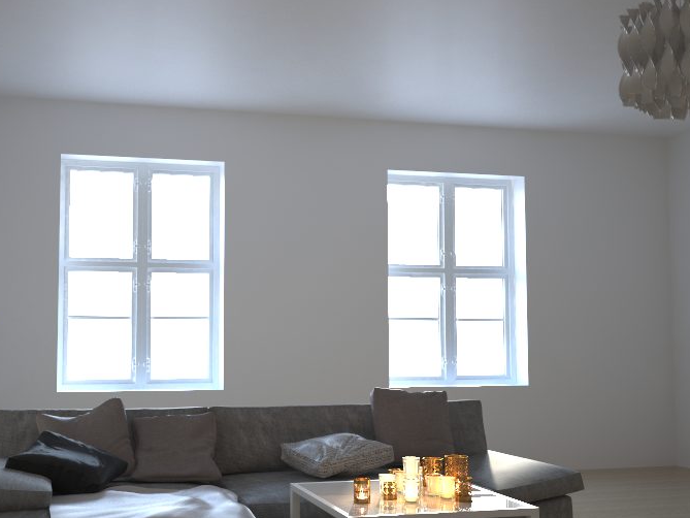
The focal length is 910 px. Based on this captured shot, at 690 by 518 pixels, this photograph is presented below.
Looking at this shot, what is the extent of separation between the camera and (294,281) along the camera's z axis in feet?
22.9

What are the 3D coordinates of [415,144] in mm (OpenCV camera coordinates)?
(557, -910, 7380)

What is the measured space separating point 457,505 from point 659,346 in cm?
531

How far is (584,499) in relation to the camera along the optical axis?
6176mm

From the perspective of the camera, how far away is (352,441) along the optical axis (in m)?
4.26

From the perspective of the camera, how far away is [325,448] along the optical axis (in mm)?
4149

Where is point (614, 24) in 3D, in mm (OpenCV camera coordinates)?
(1471, -1286, 5146)

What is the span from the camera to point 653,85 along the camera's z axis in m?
2.66

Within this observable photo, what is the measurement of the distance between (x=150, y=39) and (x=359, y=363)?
304cm

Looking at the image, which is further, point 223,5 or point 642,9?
point 223,5

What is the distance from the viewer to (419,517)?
297cm

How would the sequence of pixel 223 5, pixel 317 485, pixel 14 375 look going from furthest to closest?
1. pixel 14 375
2. pixel 223 5
3. pixel 317 485

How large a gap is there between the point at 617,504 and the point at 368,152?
3140 mm

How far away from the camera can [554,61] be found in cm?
581

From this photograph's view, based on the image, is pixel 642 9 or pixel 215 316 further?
pixel 215 316

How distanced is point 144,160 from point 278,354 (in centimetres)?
177

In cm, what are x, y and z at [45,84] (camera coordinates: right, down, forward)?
(-202, -118, 609)

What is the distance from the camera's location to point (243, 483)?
4082 mm

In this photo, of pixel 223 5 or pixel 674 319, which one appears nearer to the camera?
pixel 223 5

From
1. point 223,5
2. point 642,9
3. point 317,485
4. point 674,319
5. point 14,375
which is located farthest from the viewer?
point 674,319

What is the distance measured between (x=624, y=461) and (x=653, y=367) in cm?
83

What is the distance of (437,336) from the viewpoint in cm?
758

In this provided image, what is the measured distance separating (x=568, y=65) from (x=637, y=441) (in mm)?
3485
